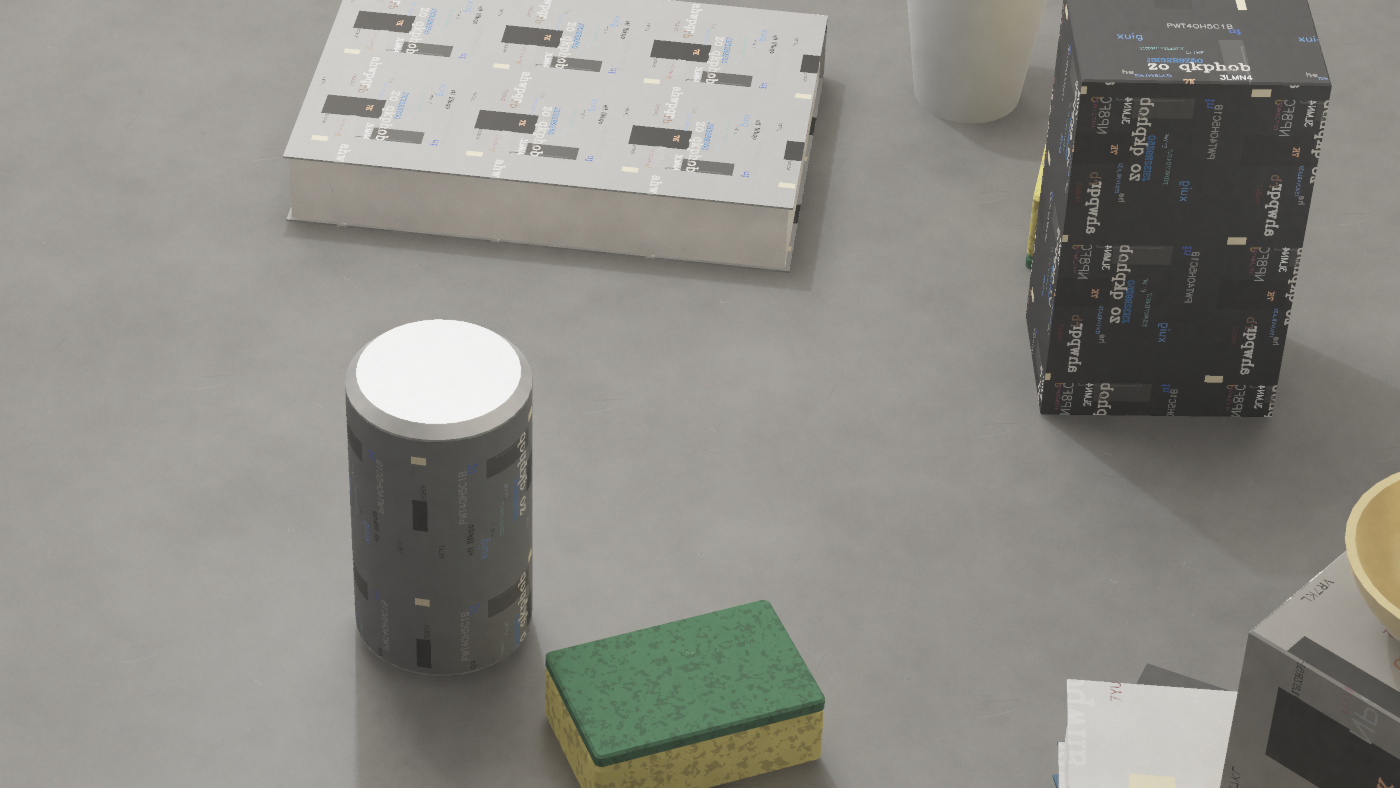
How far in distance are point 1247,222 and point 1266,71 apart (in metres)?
0.07

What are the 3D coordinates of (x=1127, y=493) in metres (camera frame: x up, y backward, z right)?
(-0.039, -1.346, 0.169)

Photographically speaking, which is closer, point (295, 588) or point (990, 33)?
point (295, 588)

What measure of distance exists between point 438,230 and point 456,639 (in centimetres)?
27.5

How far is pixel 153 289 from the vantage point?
142.6 cm

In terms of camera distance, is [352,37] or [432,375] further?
[352,37]

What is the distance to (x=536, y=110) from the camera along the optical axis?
147.5 centimetres

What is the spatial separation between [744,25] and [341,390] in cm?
27.9

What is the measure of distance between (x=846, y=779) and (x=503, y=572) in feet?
0.47

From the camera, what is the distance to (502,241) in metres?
1.46

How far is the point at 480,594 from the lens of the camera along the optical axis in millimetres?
1228

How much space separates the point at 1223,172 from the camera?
1.30 metres

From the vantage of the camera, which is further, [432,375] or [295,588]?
[295,588]

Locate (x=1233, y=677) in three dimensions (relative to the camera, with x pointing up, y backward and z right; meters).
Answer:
(-0.106, -1.267, 0.199)

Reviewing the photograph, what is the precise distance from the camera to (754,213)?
1.43 meters

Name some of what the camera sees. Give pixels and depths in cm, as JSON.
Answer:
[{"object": "box", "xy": [1174, 205], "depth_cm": 131.4}, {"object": "sponge", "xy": [685, 702], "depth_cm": 120.4}]

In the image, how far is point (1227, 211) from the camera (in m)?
1.32

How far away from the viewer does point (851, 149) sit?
152.0 centimetres
